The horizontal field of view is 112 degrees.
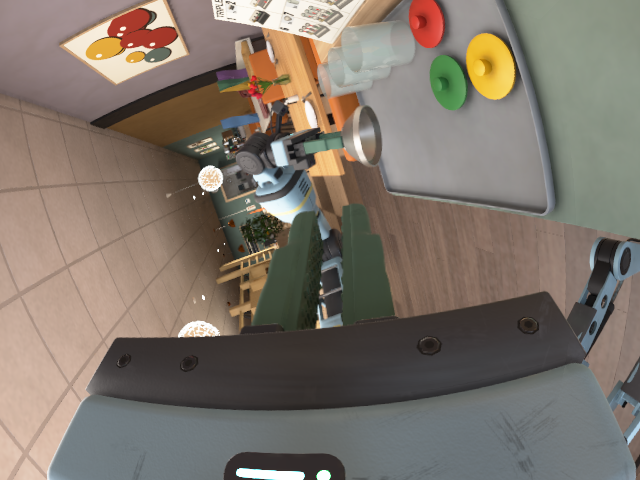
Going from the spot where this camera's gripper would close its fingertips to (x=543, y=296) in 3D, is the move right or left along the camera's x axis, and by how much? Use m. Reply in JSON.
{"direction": "right", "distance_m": 0.042}

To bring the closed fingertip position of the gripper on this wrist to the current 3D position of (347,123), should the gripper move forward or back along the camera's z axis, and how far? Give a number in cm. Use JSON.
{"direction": "forward", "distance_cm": 36.2}

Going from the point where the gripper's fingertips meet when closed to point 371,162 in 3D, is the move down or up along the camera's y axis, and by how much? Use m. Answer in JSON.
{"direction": "up", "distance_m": 0.131}

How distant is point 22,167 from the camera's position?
58.43 inches

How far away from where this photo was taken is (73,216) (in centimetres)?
206.5

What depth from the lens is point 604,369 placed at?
1013 mm

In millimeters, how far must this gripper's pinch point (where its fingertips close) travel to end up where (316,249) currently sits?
24

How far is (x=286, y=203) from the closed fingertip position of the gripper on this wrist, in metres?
0.545

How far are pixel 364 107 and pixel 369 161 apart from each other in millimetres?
96

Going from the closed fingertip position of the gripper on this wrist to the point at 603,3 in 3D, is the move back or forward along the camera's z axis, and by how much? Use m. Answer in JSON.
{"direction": "forward", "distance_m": 0.034}

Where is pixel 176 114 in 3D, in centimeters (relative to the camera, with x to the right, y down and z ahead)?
(-200.5, -175.4, 402.8)

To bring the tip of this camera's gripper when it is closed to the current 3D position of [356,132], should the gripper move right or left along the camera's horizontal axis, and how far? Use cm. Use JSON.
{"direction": "right", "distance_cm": 5.1}

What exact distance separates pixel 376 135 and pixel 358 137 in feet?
0.344

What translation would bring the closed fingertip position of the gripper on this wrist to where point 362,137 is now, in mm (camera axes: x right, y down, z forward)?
(72, -181, 421)

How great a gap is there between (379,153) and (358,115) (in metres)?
0.105

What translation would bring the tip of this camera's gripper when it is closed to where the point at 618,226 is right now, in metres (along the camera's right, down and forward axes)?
(0.371, -0.011, 0.138)

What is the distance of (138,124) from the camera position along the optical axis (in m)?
3.669

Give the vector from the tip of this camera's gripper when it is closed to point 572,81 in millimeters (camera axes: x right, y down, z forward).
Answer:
(306, -189, 131)

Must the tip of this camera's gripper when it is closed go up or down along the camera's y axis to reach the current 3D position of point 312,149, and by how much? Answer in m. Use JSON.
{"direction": "up", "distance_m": 0.153}

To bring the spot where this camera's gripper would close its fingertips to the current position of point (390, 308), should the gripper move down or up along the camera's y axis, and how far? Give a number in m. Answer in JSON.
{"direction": "down", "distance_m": 0.025}
